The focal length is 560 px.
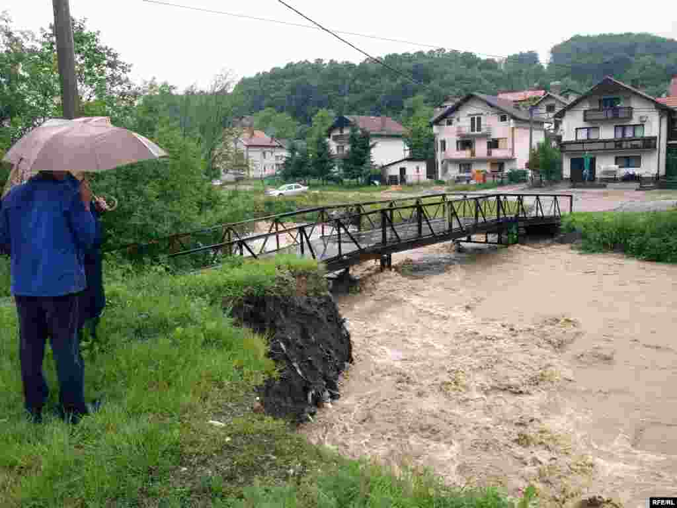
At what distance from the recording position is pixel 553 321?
476 inches

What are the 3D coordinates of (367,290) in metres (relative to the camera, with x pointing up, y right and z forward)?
(-0.96, 0.79, 14.91)

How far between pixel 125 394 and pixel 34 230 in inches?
60.8

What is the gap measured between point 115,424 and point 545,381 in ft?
22.8

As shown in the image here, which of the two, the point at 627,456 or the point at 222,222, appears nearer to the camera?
the point at 627,456

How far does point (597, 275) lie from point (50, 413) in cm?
1584

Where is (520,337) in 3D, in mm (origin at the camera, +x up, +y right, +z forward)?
(-1651, 3597, 11023)

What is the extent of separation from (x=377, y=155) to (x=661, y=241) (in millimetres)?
43899

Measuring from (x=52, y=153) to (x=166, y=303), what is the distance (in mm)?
2936

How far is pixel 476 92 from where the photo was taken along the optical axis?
5106 cm

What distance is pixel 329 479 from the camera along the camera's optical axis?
140 inches

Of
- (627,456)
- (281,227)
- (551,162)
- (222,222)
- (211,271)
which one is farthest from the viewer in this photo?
(551,162)

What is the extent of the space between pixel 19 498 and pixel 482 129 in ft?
171

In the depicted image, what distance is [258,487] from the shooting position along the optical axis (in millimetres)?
3400

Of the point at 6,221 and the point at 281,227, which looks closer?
the point at 6,221

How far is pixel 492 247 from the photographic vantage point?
20.9m

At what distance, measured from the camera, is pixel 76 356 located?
13.5 feet

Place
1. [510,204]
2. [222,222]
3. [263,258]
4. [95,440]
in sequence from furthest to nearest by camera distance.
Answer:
1. [510,204]
2. [222,222]
3. [263,258]
4. [95,440]

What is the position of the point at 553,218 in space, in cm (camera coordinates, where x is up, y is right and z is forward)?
(139, 842, 2192)

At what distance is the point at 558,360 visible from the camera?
9.91 metres

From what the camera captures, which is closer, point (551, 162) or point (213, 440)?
point (213, 440)

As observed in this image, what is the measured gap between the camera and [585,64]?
2650 inches

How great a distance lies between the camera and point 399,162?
55.8 metres
